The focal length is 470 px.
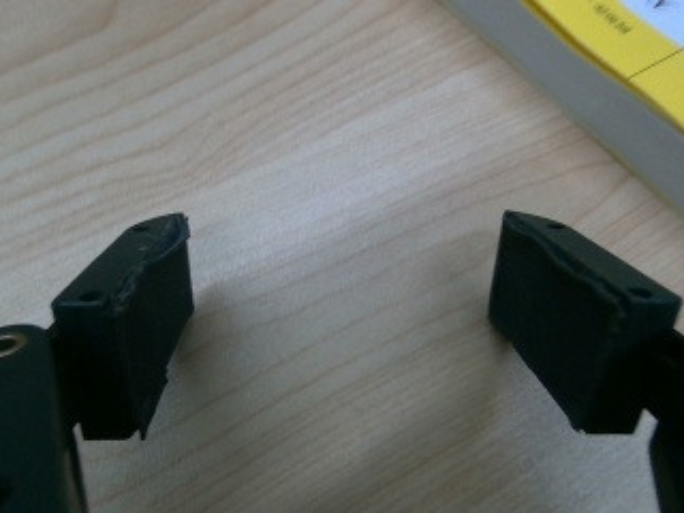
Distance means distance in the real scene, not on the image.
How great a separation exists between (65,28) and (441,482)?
0.550 ft

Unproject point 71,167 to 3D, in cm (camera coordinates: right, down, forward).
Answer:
(-7.2, -2.4, 11.9)

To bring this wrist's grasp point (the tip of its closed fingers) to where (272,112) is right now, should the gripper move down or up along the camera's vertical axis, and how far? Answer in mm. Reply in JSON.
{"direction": "up", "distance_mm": 43}

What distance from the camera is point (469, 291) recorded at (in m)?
0.111

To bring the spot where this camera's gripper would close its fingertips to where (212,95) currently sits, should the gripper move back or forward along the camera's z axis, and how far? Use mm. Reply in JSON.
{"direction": "forward", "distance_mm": 22}

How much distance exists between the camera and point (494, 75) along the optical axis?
0.144 metres

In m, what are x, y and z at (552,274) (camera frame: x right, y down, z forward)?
(0.035, 0.003, 0.080)

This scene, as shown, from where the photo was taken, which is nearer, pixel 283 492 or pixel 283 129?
pixel 283 492

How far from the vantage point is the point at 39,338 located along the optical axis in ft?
0.194

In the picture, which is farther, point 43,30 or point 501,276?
point 43,30

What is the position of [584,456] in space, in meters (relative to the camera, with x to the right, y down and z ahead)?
(0.049, 0.040, 0.096)

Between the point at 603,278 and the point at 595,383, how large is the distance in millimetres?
16

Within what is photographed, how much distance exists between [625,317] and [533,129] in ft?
0.272

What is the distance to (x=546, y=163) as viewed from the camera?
13.0 centimetres

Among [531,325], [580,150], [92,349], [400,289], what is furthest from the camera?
[580,150]

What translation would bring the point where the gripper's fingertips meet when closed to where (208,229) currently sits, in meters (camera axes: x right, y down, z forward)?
(-0.036, -0.009, 0.002)

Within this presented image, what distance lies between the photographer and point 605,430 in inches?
2.94

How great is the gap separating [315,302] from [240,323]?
0.018 metres

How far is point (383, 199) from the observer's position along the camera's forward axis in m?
0.121

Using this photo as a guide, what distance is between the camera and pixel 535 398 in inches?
3.97

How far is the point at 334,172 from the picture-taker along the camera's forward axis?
12.4cm

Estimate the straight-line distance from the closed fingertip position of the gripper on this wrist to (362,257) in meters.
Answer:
0.003

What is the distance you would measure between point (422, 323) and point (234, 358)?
0.140 ft

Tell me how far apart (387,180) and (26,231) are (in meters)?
0.092

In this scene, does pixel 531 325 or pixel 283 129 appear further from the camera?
pixel 283 129

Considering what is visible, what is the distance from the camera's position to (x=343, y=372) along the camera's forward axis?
100mm

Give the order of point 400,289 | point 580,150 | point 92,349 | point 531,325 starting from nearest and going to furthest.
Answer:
point 92,349
point 531,325
point 400,289
point 580,150
